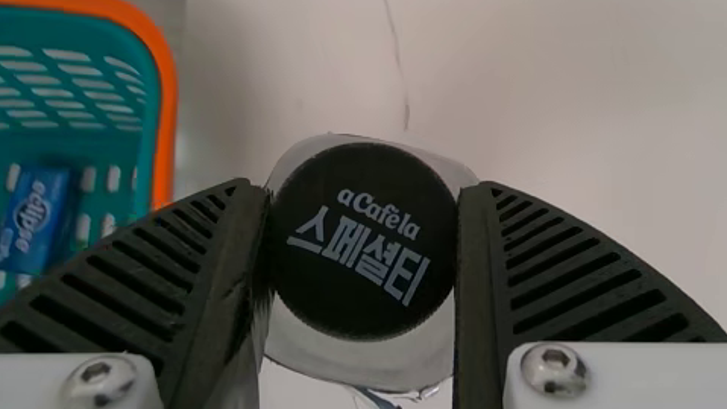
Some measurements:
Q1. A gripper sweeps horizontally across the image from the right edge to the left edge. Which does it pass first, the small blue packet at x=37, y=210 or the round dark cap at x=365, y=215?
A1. the round dark cap

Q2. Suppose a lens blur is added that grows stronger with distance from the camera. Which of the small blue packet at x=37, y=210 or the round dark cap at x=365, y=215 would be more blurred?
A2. the small blue packet

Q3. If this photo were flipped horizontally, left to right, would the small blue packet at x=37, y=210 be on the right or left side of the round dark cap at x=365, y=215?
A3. right

